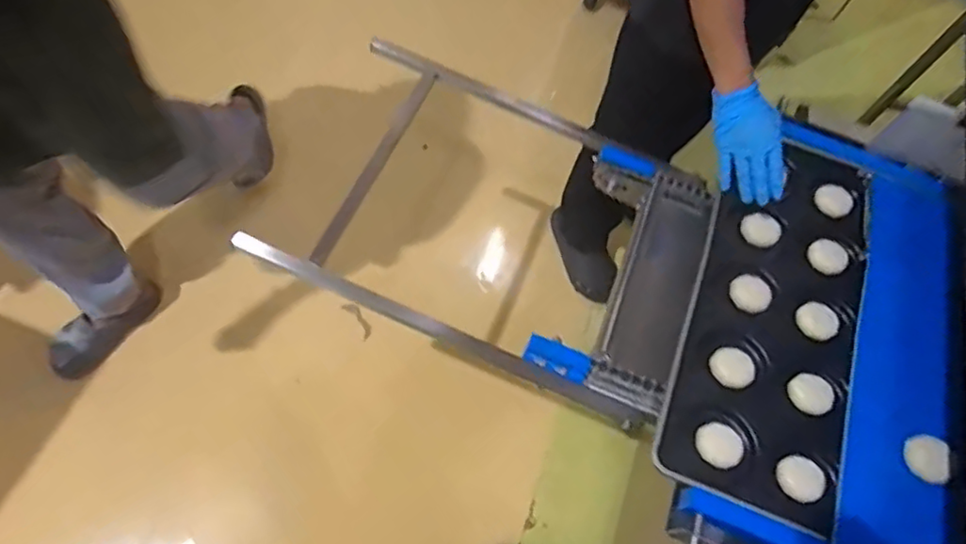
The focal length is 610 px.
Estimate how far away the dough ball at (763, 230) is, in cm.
92.9
